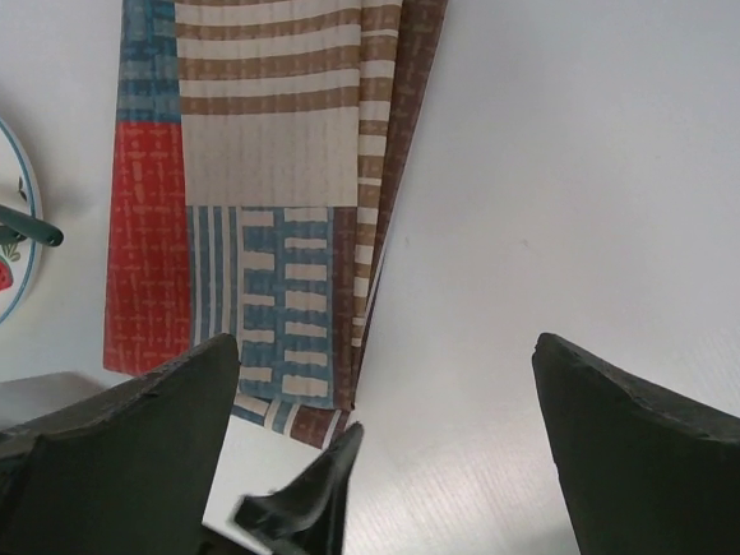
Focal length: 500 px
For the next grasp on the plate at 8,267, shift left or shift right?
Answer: Left.
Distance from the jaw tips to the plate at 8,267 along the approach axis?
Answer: Approximately 182 mm.
